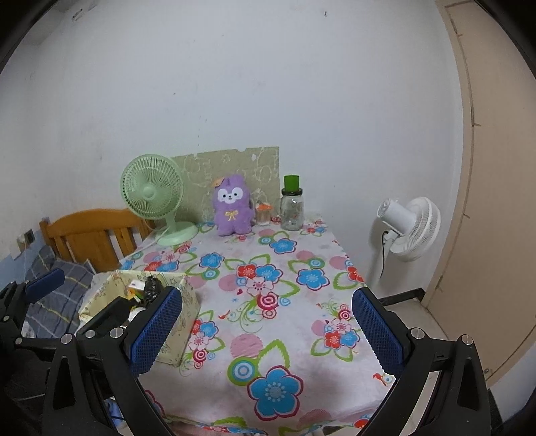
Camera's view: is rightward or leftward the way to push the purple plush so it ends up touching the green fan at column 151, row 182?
leftward
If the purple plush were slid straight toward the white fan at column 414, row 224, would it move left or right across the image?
right
